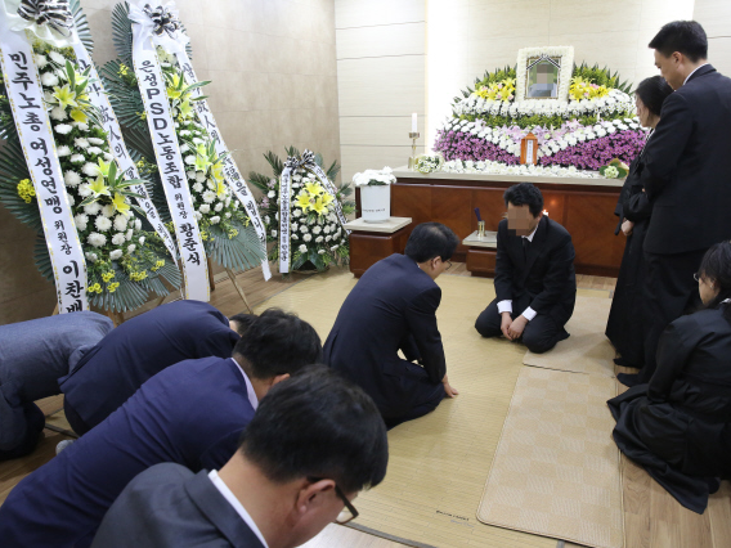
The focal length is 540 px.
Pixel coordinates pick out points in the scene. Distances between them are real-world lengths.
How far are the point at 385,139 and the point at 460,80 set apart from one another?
3.64ft

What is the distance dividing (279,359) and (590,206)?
380cm

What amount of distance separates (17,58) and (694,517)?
3804 mm

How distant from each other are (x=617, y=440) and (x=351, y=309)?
1363 mm

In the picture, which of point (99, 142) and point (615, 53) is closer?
point (99, 142)

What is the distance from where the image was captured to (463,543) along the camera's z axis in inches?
77.2

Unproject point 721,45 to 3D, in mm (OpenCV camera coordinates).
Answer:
(3190, -2047, 4810)

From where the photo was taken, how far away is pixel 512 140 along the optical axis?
529 cm

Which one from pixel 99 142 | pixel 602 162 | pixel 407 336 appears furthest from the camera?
pixel 602 162

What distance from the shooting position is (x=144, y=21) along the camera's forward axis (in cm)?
363

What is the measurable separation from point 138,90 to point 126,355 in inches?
93.9

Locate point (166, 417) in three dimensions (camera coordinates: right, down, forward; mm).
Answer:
(-509, 368, 1399)

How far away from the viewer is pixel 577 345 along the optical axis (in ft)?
11.5

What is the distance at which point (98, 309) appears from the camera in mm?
3557

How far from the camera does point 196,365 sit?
1.54 metres

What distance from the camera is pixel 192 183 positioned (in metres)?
3.80

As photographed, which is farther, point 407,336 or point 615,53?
point 615,53

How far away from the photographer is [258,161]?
17.6 feet

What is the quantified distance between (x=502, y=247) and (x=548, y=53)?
275 cm

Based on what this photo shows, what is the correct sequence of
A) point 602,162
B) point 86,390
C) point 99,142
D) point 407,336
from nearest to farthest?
point 86,390 < point 407,336 < point 99,142 < point 602,162

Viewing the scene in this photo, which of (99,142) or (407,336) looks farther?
(99,142)

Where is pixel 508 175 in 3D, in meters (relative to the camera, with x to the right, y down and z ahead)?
(1.30, -0.89, 4.90)

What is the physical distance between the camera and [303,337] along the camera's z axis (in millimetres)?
1653
